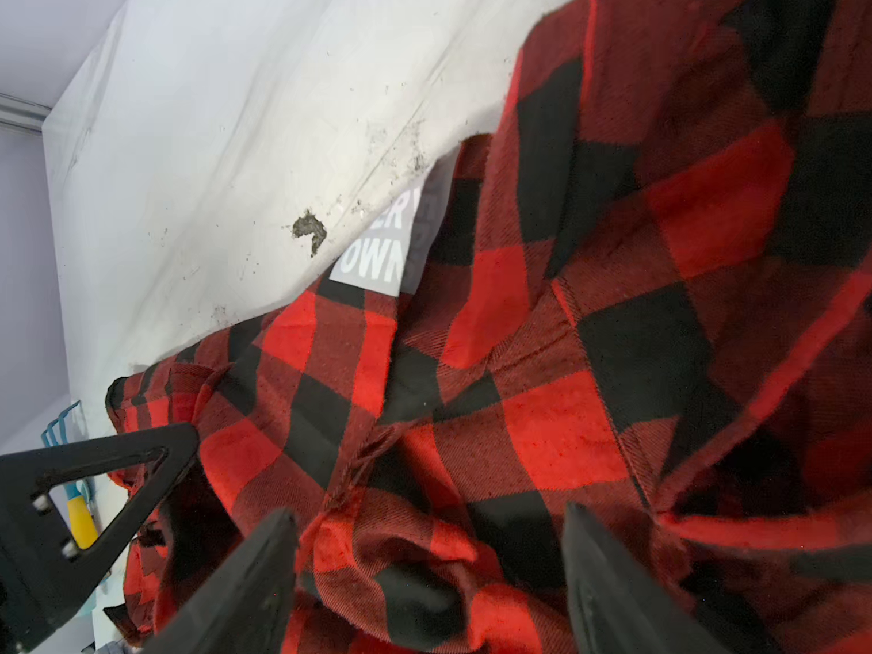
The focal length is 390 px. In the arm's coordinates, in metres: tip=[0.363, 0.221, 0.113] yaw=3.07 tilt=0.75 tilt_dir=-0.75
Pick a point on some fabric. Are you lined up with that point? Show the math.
Fabric: pixel (662, 348)
Where the gripper would land if it went straight down: (539, 430)
Gap right in the picture ~ 0.044 m
Gap up in the picture ~ 0.034 m
Picture right, in the arm's axes = (cos(yaw), sin(yaw)) = (cos(3.07), sin(3.07)) = (-0.997, 0.072)
Picture up, in the arm's axes = (-sin(yaw), cos(yaw)) = (-0.072, -0.997)
Move = gap right * picture right + gap up * picture up = 0.044 * (-0.997, 0.072) + 0.034 * (-0.072, -0.997) = (-0.046, -0.031) m
Target = tip + move = (0.363, 0.221) + (-0.046, -0.031) = (0.317, 0.190) m
Length of the move = sqrt((-0.046)**2 + (-0.031)**2) = 0.055 m
Lined up (within 0.02 m)? 0.055 >= 0.02, so no
